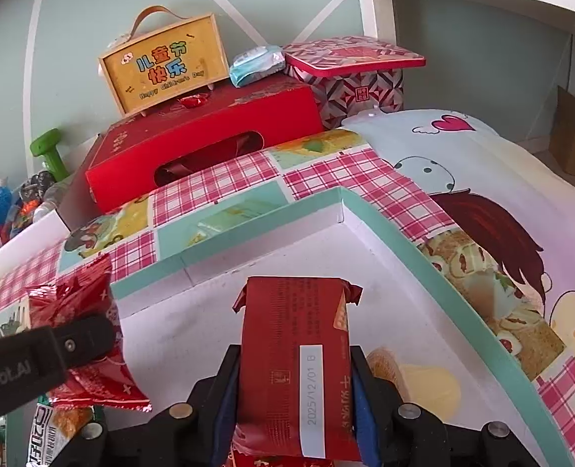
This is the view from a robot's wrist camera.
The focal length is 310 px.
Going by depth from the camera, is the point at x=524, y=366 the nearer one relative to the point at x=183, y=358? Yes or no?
yes
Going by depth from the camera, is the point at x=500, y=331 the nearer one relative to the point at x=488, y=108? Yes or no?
yes
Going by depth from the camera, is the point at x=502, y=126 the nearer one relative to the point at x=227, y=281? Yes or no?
no
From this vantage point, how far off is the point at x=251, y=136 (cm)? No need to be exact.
40 cm
